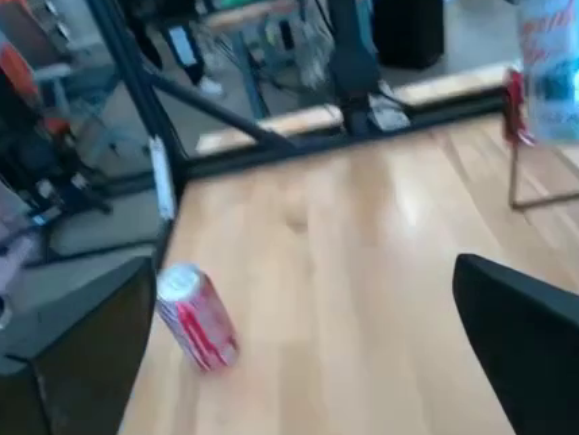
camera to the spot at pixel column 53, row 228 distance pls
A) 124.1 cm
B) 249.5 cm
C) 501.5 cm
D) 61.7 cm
B
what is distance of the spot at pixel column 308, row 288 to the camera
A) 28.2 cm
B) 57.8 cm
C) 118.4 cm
B
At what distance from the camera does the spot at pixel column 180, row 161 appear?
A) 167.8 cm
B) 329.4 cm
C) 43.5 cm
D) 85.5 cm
D
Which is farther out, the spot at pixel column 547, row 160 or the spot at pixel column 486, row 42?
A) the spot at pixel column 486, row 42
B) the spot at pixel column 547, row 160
A
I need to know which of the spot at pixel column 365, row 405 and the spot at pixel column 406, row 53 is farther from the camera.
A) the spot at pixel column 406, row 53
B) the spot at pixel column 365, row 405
A
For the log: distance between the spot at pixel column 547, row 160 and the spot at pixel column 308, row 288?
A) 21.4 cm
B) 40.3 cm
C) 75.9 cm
B
